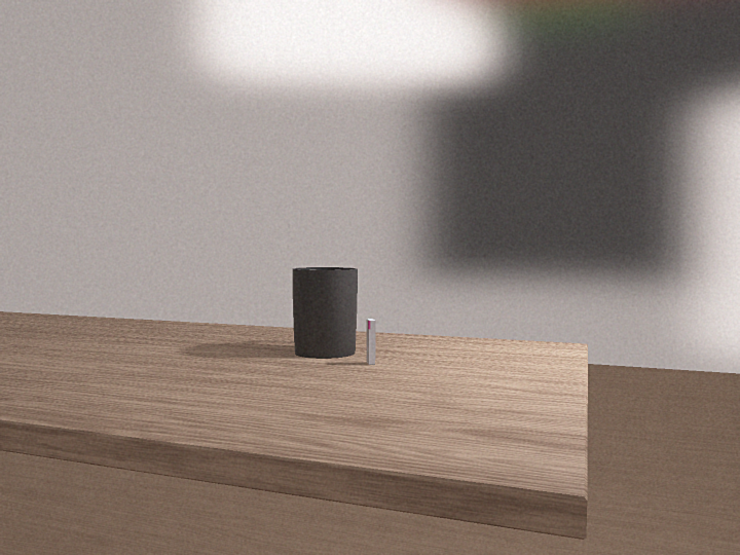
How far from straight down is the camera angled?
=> 87 deg.
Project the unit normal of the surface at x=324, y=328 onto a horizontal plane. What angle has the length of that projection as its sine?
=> 88 deg.
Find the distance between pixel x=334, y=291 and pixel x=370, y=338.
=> 9 centimeters.
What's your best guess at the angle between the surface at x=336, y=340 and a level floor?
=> 88 deg.
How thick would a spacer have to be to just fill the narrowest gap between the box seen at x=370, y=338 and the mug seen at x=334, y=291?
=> 5 centimeters.
